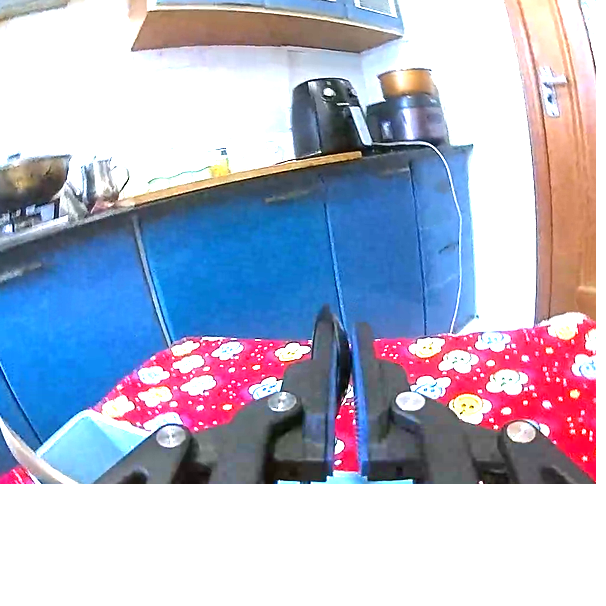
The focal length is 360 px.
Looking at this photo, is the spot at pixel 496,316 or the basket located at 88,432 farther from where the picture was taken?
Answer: the spot at pixel 496,316
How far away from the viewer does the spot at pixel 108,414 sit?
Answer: 12.7 inches
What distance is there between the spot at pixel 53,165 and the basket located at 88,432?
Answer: 29.6 inches
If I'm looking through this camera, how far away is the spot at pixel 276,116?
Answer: 54.5 inches
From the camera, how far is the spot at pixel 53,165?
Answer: 27.2 inches
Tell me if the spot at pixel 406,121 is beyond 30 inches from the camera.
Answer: yes
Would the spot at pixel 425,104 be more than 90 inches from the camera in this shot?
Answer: no
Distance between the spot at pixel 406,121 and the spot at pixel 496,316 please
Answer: 36.7 inches
